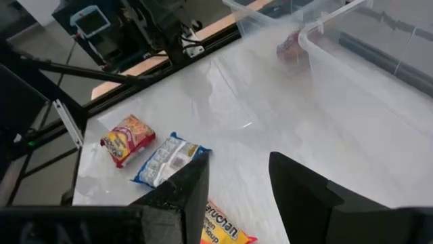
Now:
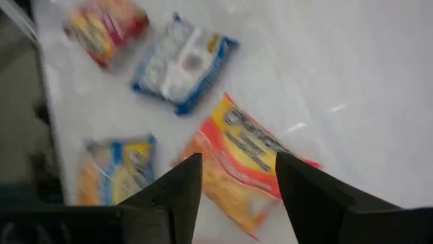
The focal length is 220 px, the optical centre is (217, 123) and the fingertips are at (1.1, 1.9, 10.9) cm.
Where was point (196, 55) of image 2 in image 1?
[180, 158]
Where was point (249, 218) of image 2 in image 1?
out of view
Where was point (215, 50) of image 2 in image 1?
[192, 155]
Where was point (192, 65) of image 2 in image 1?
[176, 164]
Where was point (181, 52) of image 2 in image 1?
[171, 156]
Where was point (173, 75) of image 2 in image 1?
[163, 171]
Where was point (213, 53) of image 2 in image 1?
[190, 157]
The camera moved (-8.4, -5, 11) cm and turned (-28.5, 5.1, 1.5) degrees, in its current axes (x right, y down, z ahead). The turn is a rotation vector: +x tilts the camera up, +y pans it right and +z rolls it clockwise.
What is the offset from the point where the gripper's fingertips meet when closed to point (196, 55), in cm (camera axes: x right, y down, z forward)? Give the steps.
In image 1: (180, 158)
Lens distortion: small
Without the rotation = (180, 158) rotated by (28.5, -5.1, -1.5) degrees = (156, 46)
Parallax in x = 156 - 196 = -40 px
Pixels from centre = 156 - 217 = -61 px
Depth = (focal length × move right - pixels from centre × move ahead) / parallax = (220 × (-8.4) - (-61) × 11) / (-40) = (-1848 - (-671)) / (-40) = -1177 / (-40) = 29.4 cm
Right of the camera = (x - centre x) × depth / focal length = (196 - 217) × 29.4 / 220 = -2.8 cm
Down from the camera = (y - centre y) × depth / focal length = (55 - 123) × 29.4 / 220 = -9.1 cm
From the fingertips = (right, down, depth) - fingertips = (-2.8, -9.1, 29.4) - (1.1, 1.9, 10.9) = (-3.9, -11.0, 18.5) cm
Is that point where the fingertips would close? no
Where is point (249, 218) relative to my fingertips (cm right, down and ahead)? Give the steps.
In image 1: out of view, so can't triangulate
Depth ≈ 24.1 cm
Right of the camera = (x - centre x) × depth / focal length = (249 - 217) × 24.1 / 220 = 3.5 cm
Down from the camera = (y - centre y) × depth / focal length = (218 - 123) × 24.1 / 220 = 10.4 cm
From the fingertips = (right, down, depth) - fingertips = (3.5, 10.4, 24.1) - (1.1, 1.9, 10.9) = (2.4, 8.5, 13.2) cm
Is that point where the fingertips would close? no
